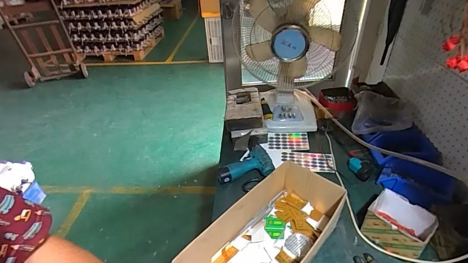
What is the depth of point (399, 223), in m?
0.667
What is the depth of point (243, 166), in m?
0.942
